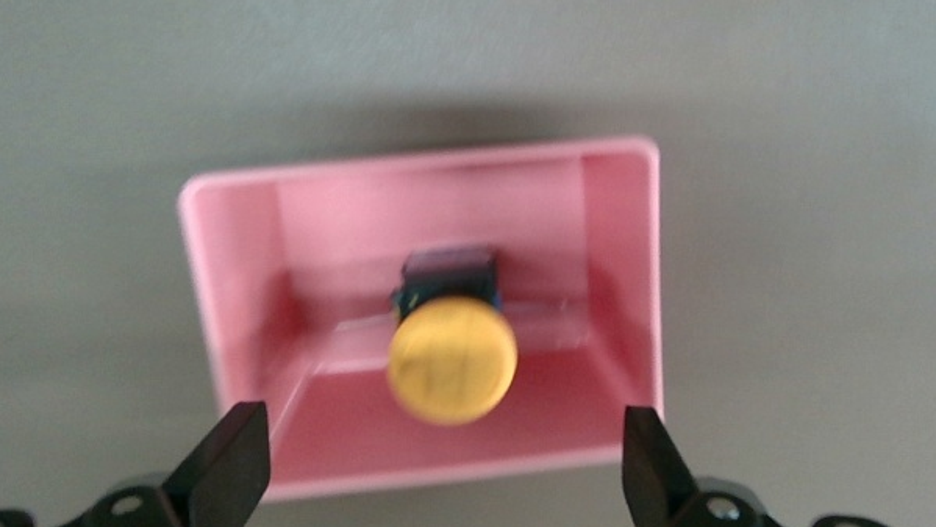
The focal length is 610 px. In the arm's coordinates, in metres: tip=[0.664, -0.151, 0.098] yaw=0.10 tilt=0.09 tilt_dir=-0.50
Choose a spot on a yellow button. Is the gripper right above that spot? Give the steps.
Yellow button: at (453, 354)
Going straight down, the gripper lands at: (450, 387)
Error right in the image ≈ 0.001 m
Error up in the image ≈ 0.010 m
Image right, in the arm's axes = (cos(yaw), sin(yaw)) = (cos(0.10), sin(0.10)) = (0.995, 0.100)
Image up, in the arm's axes = (-sin(yaw), cos(yaw)) = (-0.100, 0.995)
Move = error right · image right + error up · image up = 0.001 · (0.995, 0.100) + 0.010 · (-0.100, 0.995) = (0.000, 0.010) m
Target = tip + move = (0.664, -0.151) + (0.000, 0.010) = (0.664, -0.141) m
Length of the move = √(0.000² + 0.010²) = 0.010 m
Lined up (within 0.02 m)? 0.010 < 0.02, so yes
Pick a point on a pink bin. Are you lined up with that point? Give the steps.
Pink bin: at (297, 249)
Going straight down, the gripper lands at: (450, 387)
Error right in the image ≈ -0.062 m
Error up in the image ≈ 0.024 m
Image right, in the arm's axes = (cos(yaw), sin(yaw)) = (cos(0.10), sin(0.10)) = (0.995, 0.100)
Image up, in the arm's axes = (-sin(yaw), cos(yaw)) = (-0.100, 0.995)
Move = error right · image right + error up · image up = -0.062 · (0.995, 0.100) + 0.024 · (-0.100, 0.995) = (-0.064, 0.018) m
Target = tip + move = (0.664, -0.151) + (-0.064, 0.018) = (0.600, -0.133) m
Length of the move = √((-0.064)² + 0.018²) = 0.066 m
Lined up (within 0.02 m)? 0.066 ≥ 0.02, so no
